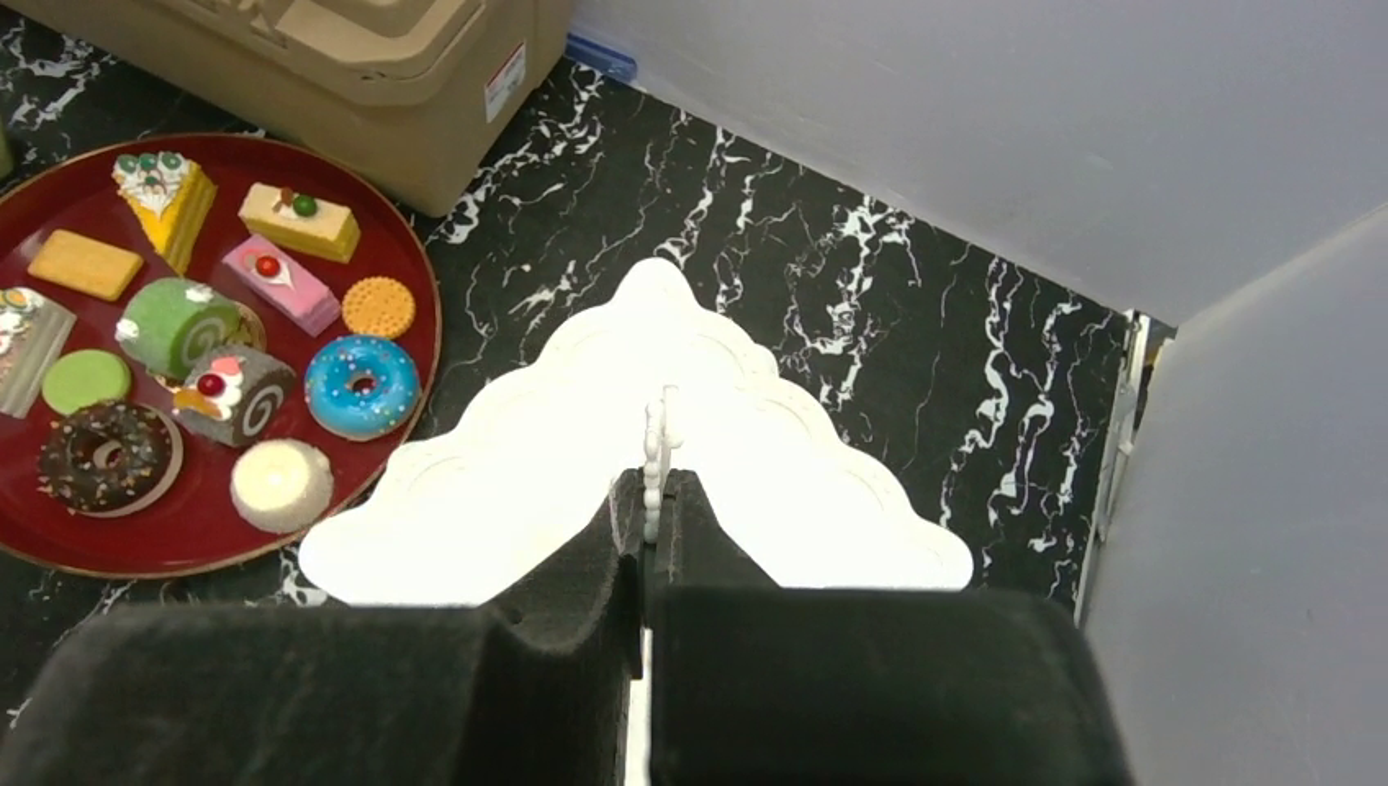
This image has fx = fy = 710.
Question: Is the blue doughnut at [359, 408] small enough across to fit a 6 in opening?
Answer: yes

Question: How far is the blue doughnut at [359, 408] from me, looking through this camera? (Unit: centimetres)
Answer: about 44.0 cm

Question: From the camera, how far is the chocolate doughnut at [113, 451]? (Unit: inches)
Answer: about 16.5 in

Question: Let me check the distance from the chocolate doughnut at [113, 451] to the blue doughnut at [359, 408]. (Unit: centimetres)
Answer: about 14.1 cm

